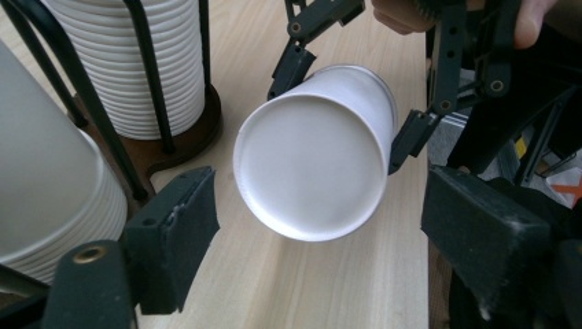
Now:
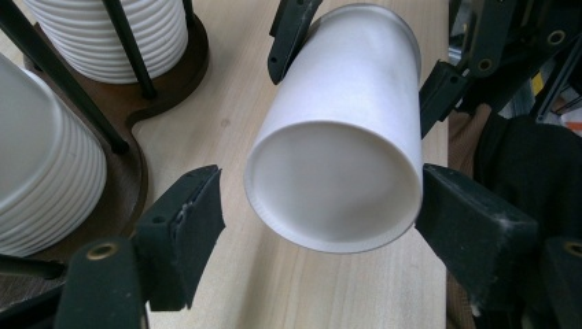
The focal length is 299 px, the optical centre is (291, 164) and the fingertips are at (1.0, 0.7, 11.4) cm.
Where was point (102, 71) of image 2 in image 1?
[132, 129]
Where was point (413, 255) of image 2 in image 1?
[397, 303]
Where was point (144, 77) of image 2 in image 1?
[167, 134]
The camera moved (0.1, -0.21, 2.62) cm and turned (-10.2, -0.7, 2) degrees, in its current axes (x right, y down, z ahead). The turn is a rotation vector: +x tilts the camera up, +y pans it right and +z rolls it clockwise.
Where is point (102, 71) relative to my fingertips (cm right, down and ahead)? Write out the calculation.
Same point in image 1: (132, 129)
Lens distortion: small
Corrected for the turn = (132, 129) rotated by (10.2, 0.7, -2) degrees = (129, 80)
Shift in x = 129 - 102 = 27 px
Pixels from centre = 129 - 291 = -162 px
Depth = (focal length * move right - pixels from centre * move ahead) / shift = (299 * 0.1 - (-162) * 2.62) / 27 = (29.9 - (-424.44)) / 27 = 454.34 / 27 = 16.8 cm
Right of the camera ~ -10.8 cm
Down from the camera ~ -5.3 cm
Offset = (right, down, depth) - fingertips = (-10.8, -5.3, 16.8) - (1.0, 0.7, 11.4) = (-11.8, -6.0, 5.4) cm
Between the fingers? no
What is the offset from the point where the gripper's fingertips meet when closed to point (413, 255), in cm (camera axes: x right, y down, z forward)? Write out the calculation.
Same point in image 1: (397, 303)
Lens distortion: small
Corrected for the turn = (397, 303) rotated by (10.2, 0.7, -2) degrees = (398, 240)
Shift in x = 398 - 413 = -15 px
Pixels from centre = 398 - 291 = 107 px
Depth = (focal length * move right - pixels from centre * move ahead) / shift = (299 * 0.1 - 107 * 2.62) / (-15) = (29.9 - 280.34) / (-15) = -250.44 / (-15) = 16.7 cm
Right of the camera = (x - centre x) * depth / focal length = (413 - 291) * 16.7 / 299 = 6.8 cm
Down from the camera = (y - centre y) * depth / focal length = (255 - 164) * 16.7 / 299 = 5.1 cm
Offset = (right, down, depth) - fingertips = (6.8, 5.1, 16.7) - (1.0, 0.7, 11.4) = (5.8, 4.4, 5.3) cm
Between the fingers? no
